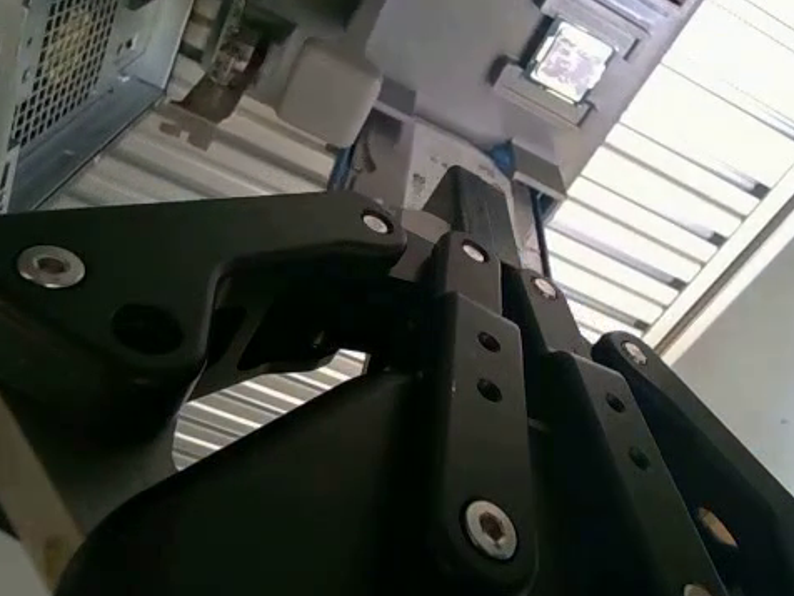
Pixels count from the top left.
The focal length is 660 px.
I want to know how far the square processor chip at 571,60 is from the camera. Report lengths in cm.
Close to 34cm.
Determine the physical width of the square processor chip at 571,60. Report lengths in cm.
Probably around 4cm.
